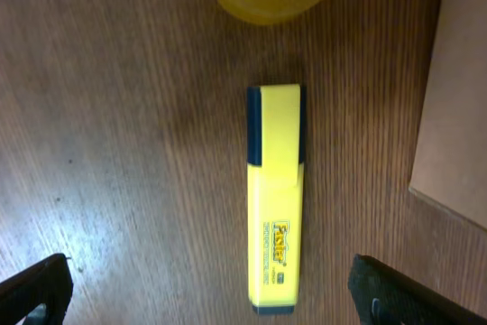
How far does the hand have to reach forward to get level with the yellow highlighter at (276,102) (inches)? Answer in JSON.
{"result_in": 1.8}
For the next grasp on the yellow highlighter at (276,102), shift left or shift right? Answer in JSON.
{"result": "right"}
